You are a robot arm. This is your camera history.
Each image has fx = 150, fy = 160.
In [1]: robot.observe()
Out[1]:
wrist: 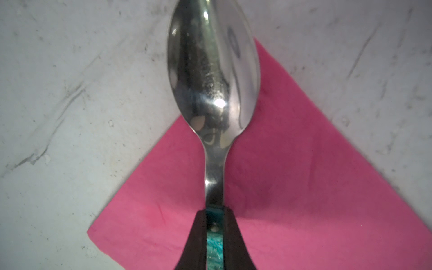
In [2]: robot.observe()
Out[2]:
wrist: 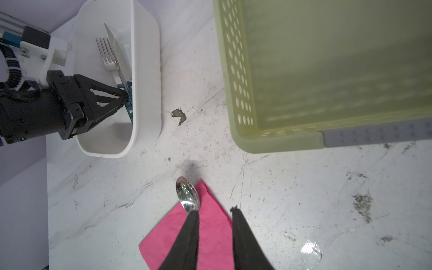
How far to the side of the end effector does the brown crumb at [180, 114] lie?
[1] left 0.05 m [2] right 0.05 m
[1]
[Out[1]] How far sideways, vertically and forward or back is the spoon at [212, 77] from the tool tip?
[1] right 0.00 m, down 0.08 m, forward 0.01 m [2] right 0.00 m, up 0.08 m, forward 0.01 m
[2]
